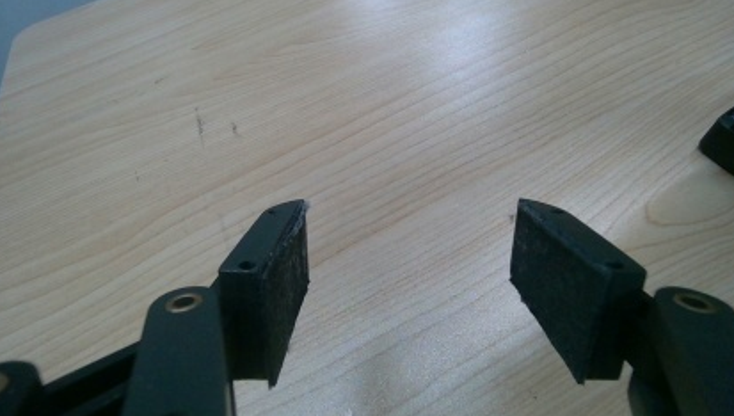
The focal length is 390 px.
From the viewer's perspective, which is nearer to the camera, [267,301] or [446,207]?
[267,301]

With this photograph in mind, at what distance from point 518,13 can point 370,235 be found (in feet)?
0.63

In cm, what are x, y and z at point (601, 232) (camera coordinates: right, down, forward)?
(9.7, 1.0, 15.7)

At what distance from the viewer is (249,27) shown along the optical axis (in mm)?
311

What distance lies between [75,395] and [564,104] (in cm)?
22.2

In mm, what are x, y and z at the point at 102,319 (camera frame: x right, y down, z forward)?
(-122, 51, 178)

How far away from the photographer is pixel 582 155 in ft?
0.59

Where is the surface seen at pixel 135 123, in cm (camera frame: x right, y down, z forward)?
(-15.8, -5.8, 26.3)

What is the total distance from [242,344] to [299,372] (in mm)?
83

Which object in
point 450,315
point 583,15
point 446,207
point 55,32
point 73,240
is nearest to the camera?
point 450,315

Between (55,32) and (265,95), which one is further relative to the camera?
(55,32)

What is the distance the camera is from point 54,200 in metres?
0.23

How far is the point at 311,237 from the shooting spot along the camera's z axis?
0.599ft

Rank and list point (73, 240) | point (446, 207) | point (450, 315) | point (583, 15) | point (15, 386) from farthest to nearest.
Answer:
1. point (583, 15)
2. point (73, 240)
3. point (446, 207)
4. point (450, 315)
5. point (15, 386)

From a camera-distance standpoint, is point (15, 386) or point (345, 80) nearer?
point (15, 386)

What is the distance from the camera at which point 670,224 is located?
6.04 inches

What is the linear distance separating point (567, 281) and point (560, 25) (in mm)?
223

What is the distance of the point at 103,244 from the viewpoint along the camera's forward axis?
204 mm

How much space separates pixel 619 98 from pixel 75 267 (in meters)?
0.29

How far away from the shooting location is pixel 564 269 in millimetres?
80

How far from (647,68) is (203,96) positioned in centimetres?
27.1

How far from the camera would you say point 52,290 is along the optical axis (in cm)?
19.3

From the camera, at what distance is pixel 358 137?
21.5 cm
